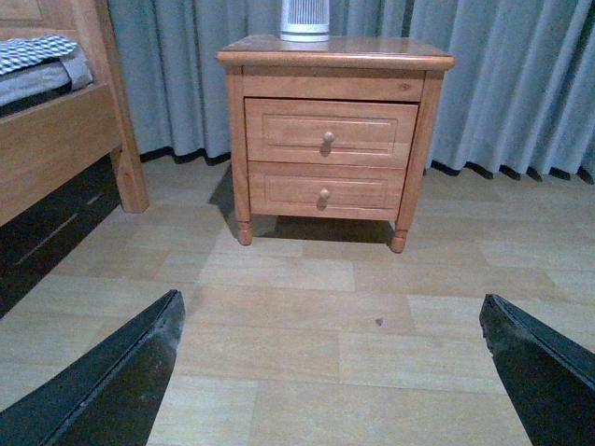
Can you measure the surface at x=536, y=43 to the surface at x=142, y=401? Roughly 1.360 metres.
Distance of the surface at x=536, y=43 from the lens? Roughly 1.081 metres.
Quick one: the surface at x=142, y=401 or the surface at x=112, y=134, which is farther out from the camera? The surface at x=112, y=134.
